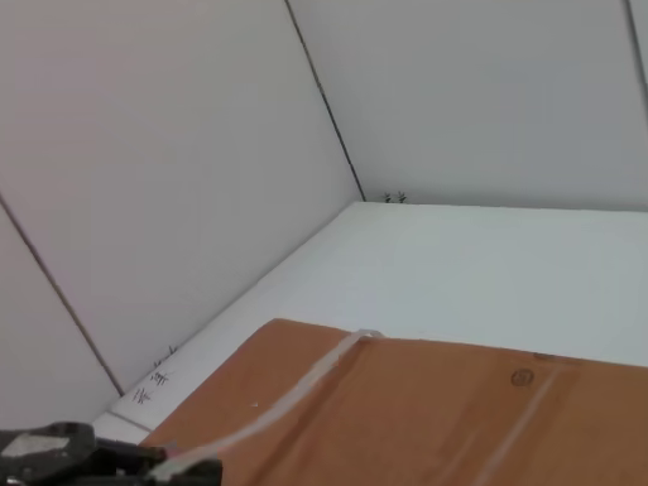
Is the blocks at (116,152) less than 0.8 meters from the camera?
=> Blocks not visible.
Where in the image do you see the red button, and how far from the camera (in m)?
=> Not in view.
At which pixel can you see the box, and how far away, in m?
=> (464,426), 0.59 meters
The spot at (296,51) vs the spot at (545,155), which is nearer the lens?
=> spot at (545,155)
